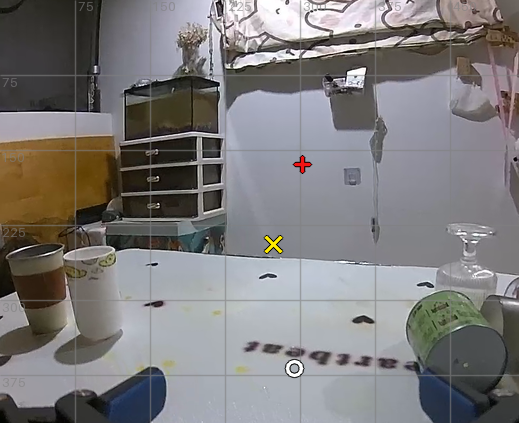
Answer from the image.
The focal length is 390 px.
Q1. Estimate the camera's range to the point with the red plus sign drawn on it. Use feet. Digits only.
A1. 4.2

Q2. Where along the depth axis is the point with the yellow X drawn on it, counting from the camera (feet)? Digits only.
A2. 4.5

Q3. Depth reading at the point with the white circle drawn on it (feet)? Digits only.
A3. 1.1

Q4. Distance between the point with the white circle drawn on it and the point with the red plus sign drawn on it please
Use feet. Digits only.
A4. 3.3

